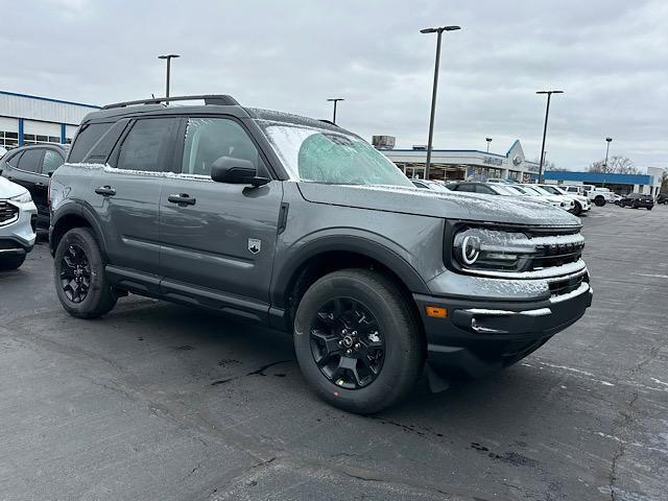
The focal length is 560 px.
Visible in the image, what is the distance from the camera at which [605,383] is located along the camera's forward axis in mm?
4320

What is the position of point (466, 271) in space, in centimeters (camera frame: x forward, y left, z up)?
(309, -73, -12)

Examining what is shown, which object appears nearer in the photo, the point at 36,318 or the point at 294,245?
the point at 294,245

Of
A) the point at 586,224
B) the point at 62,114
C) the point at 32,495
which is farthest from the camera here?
the point at 62,114

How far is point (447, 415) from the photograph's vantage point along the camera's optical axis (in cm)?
358

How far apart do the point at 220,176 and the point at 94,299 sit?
2192 mm

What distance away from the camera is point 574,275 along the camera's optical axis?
141 inches

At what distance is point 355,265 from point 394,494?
1.45m

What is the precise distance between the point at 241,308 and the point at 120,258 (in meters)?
1.51

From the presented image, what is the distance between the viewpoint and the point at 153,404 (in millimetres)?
3488

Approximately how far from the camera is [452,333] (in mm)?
3059

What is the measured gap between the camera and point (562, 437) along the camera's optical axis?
11.0 feet

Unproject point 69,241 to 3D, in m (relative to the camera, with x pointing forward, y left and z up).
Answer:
(5.30, 2.50, 0.08)

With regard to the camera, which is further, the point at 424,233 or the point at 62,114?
the point at 62,114

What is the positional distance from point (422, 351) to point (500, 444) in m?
0.69

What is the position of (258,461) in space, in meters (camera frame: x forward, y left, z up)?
(2.86, 0.39, -1.08)

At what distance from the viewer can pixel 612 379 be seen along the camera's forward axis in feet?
14.5

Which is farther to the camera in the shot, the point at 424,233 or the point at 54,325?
the point at 54,325

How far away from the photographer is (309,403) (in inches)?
144

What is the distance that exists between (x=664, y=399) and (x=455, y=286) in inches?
85.6

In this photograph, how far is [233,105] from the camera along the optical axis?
14.2 ft

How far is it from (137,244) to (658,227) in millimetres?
26883

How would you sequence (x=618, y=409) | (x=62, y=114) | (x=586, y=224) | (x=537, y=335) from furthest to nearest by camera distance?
(x=62, y=114) > (x=586, y=224) > (x=618, y=409) > (x=537, y=335)
